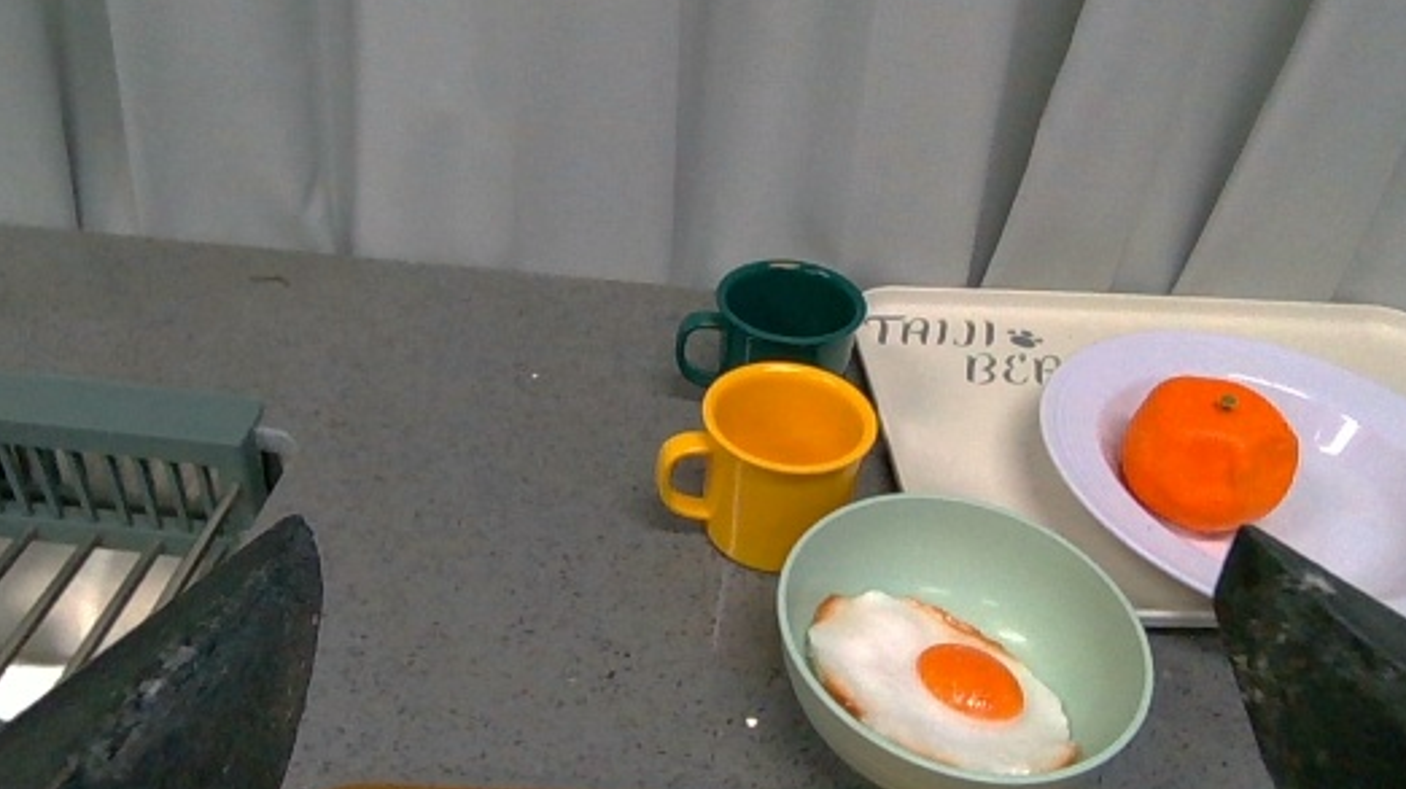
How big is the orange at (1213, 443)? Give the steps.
Actual size ≈ 7.3 cm
Opposite edges: (1183, 525), (1236, 384)
Apparent size = sqrt((1236 - 1183)^2 + (525 - 384)^2) = 151 px
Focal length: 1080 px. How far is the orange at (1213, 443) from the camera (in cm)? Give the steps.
Distance = focal length * actual size / apparent size = 1080 * 7.3 / 151 = 52.2 cm
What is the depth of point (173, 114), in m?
0.653
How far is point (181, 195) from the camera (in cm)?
68.9
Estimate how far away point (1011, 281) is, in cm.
68.0
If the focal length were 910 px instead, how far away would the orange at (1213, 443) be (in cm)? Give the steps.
Distance = focal length * actual size / apparent size = 910 * 7.3 / 151 = 44.0 cm
